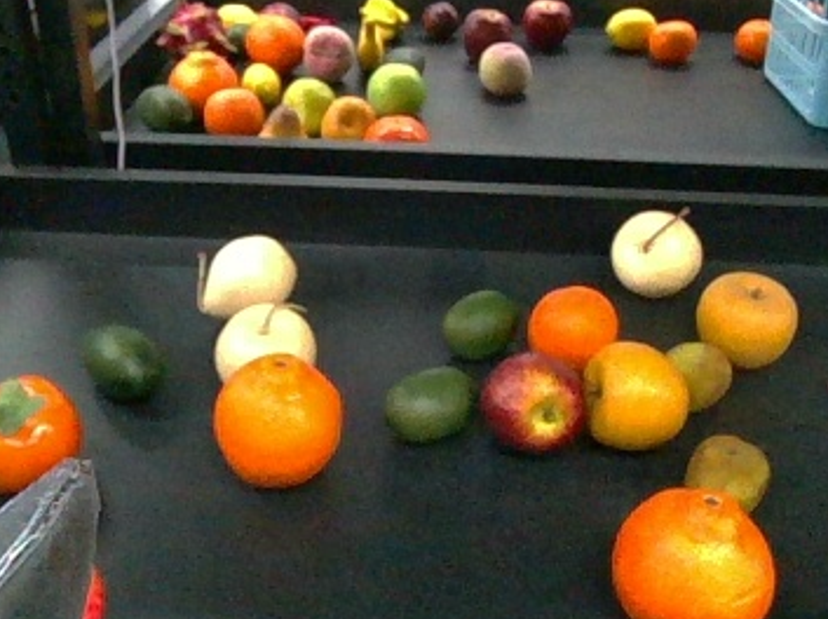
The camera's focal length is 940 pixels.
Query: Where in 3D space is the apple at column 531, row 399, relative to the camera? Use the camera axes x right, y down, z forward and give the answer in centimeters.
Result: 10.8, 8.8, 73.6
